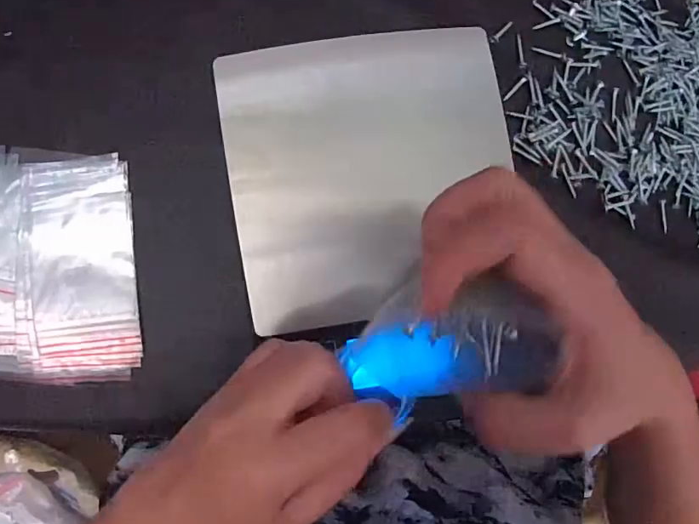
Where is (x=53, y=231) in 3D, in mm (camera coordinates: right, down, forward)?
(-189, -22, 298)

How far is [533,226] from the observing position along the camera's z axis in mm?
171

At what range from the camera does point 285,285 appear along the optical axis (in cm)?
50.5

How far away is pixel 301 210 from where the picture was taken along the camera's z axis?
1.669ft

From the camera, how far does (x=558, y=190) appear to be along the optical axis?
0.324 m

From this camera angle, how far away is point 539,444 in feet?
0.560

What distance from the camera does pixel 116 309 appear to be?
1.000 ft

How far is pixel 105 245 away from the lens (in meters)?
0.306

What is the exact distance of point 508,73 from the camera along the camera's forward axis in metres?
0.319

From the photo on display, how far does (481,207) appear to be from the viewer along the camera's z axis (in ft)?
0.584
